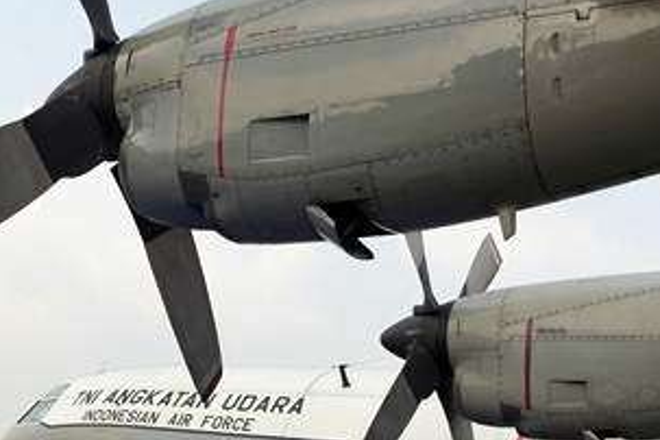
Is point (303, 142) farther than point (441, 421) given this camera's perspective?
No

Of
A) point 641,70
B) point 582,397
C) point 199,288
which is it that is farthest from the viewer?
point 582,397

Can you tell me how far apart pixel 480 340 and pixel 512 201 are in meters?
5.98

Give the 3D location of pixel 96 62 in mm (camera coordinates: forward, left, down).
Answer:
(7207, 1418, -961)

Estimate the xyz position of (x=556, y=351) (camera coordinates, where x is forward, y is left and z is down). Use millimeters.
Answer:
(10919, -2042, 1190)

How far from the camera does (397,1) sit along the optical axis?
584cm

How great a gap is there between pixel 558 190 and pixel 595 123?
0.36 m

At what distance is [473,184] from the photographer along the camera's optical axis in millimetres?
5437

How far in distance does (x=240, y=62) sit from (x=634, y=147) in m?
2.10

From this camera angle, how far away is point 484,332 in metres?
11.3

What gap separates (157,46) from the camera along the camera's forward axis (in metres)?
6.74

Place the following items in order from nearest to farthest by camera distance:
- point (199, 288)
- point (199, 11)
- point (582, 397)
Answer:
1. point (199, 11)
2. point (199, 288)
3. point (582, 397)

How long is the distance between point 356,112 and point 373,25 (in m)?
0.47

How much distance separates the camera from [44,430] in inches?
652

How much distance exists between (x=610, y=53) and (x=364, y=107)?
3.82 feet

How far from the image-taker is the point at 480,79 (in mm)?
5384

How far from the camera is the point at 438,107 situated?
5.46 m

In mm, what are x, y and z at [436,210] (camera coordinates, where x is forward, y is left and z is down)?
(5616, -497, -46)

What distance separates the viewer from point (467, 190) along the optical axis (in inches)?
215

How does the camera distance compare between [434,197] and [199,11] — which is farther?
[199,11]

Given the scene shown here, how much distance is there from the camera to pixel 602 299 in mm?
10953

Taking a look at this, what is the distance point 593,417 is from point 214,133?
18.9ft
